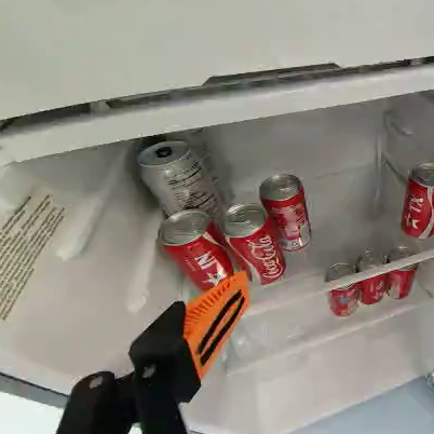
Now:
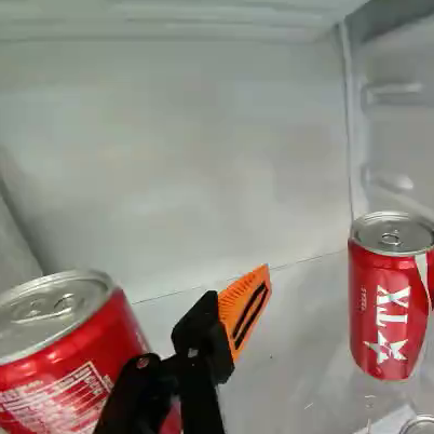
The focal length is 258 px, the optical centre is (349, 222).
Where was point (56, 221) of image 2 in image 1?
[228, 148]
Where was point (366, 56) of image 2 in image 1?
hidden
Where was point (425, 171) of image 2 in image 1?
[418, 127]
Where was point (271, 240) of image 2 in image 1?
[328, 158]
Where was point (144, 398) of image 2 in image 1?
on the gripper
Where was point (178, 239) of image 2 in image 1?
[282, 157]
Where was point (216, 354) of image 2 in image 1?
on the gripper
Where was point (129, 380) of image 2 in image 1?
on the gripper
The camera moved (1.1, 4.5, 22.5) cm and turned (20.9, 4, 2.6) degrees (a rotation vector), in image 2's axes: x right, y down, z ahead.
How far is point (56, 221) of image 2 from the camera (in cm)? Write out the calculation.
In image 1: (228, 148)
Lens distortion: too large to triangulate
Estimated depth ≈ 21.4 cm
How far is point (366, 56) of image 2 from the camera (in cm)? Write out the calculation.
In image 1: hidden, so can't triangulate
Estimated depth ≈ 26.5 cm
